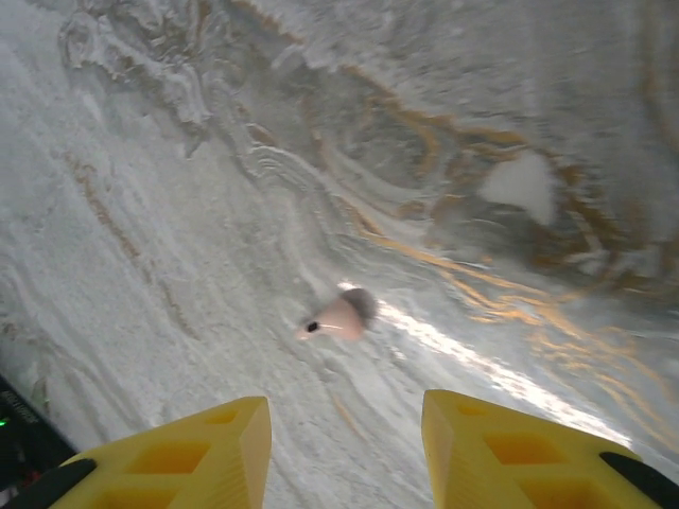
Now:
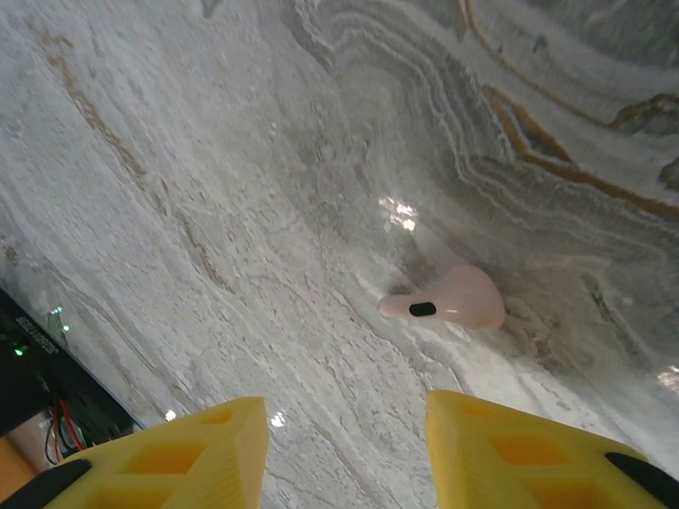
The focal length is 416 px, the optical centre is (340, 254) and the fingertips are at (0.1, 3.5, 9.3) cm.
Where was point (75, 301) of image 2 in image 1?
[64, 367]
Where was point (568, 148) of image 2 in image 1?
[380, 228]
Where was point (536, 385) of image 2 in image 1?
[392, 379]
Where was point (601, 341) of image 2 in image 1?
[420, 342]
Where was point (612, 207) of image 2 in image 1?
[405, 258]
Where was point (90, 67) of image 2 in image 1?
[107, 184]
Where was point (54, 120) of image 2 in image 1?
[73, 219]
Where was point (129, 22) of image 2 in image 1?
[137, 158]
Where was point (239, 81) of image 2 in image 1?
[206, 193]
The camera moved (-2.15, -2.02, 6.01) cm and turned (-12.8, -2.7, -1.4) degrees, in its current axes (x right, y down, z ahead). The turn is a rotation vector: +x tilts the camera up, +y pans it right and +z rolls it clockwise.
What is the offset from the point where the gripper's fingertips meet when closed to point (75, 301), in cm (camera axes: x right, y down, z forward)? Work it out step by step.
Match in image 1: (64, 367)
Lens distortion: small
With the camera's turn undone = (64, 367) rotated by (12.8, 2.7, 1.4) degrees = (98, 264)
Disparity in y = 264 - 301 = -37 px
Pixels from centre = 264 - 254 = 10 px
Depth = (focal length · move down - pixels from centre · move ahead) / disparity = (416 · (-2.02) - 10 · 6.01) / (-37) = (-840.32 - 60.1) / (-37) = -900.42 / (-37) = 24.3 cm
Right of the camera ≈ -15.7 cm
Down from the camera ≈ 2.8 cm
From the fingertips = (right, down, depth) - fingertips = (-15.7, 2.8, 24.3) - (0.1, 3.5, 9.3) = (-15.8, -0.7, 15.0) cm
Is that point where the fingertips would close? no
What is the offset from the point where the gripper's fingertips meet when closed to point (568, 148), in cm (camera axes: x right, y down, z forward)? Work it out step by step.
Match in image 1: (380, 228)
Lens distortion: small
With the camera's turn undone = (380, 228) rotated by (12.8, 2.7, 1.4) degrees = (404, 133)
Disparity in x = 404 - 568 = -164 px
Pixels from centre = 404 - 340 = 64 px
Depth = (focal length · move right - pixels from centre · move ahead) / disparity = (416 · (-2.15) - 64 · 6.01) / (-164) = (-894.4 - 384.64) / (-164) = -1279.04 / (-164) = 7.8 cm
Right of the camera = (x - centre x) · depth / focal length = (568 - 340) · 7.8 / 416 = 4.3 cm
Down from the camera = (y - centre y) · depth / focal length = (148 - 254) · 7.8 / 416 = -2.0 cm
From the fingertips = (right, down, depth) - fingertips = (4.3, -2.0, 7.8) - (0.1, 3.5, 9.3) = (4.2, -5.5, -1.5) cm
Is that point where the fingertips would close? no
